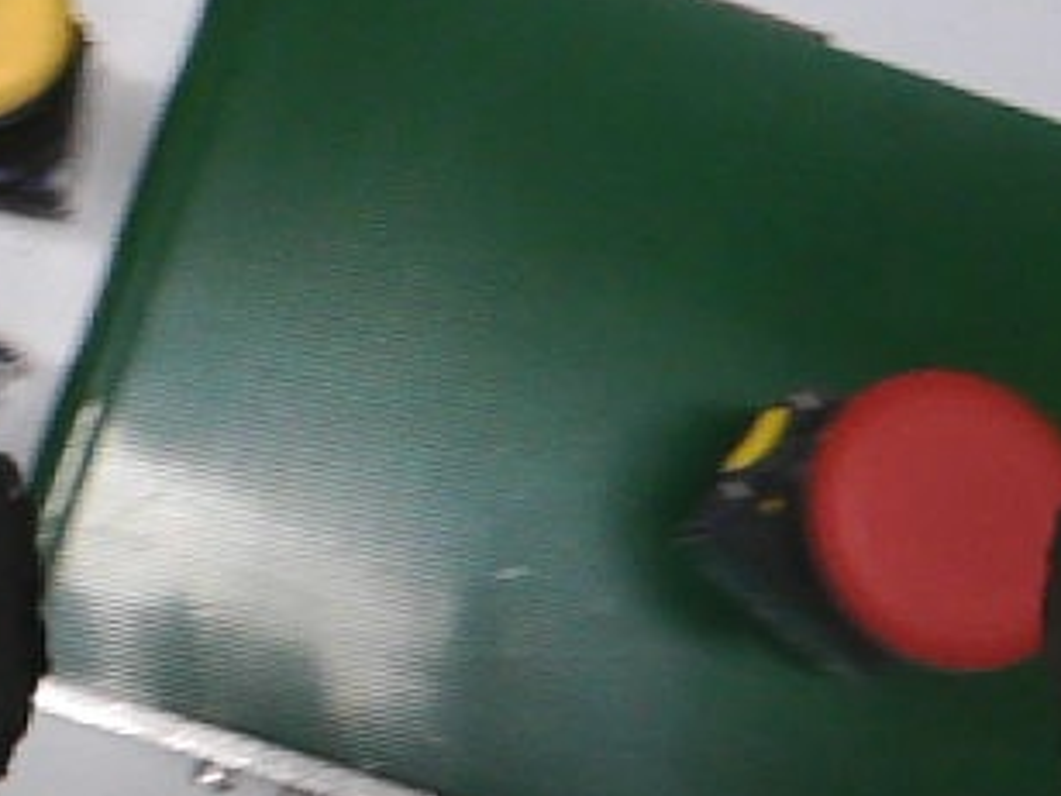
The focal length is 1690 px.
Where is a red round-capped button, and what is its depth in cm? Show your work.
Pixel: (945, 484)
Edges: (901, 653), (970, 376)
Size in the image = sqrt((970 - 901)^2 + (653 - 376)^2) = 285 px
Real size ≈ 3.8 cm
Distance from the camera = focal length * real size / size in the image = 1690 * 3.8 / 285 = 22.5 cm
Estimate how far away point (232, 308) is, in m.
0.284
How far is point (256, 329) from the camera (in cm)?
28.3
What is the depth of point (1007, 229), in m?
0.309
